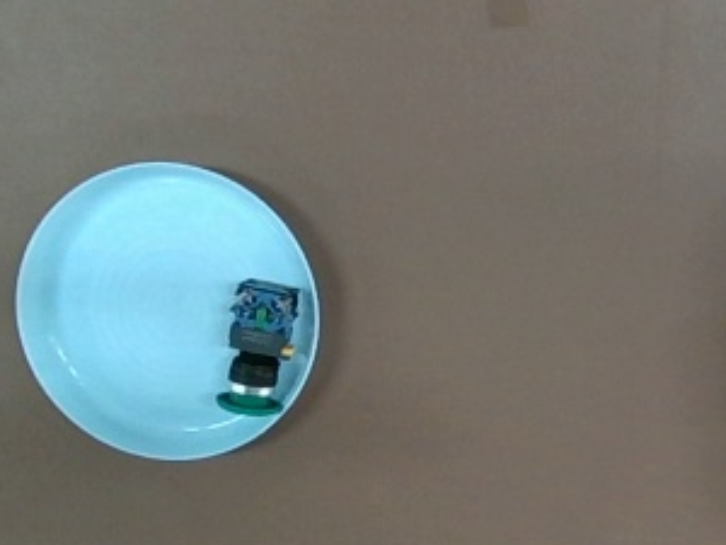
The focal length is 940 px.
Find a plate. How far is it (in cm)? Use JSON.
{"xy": [136, 262], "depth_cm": 57.7}
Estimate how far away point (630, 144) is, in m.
0.56
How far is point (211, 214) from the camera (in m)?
0.57
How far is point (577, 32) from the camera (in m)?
0.55
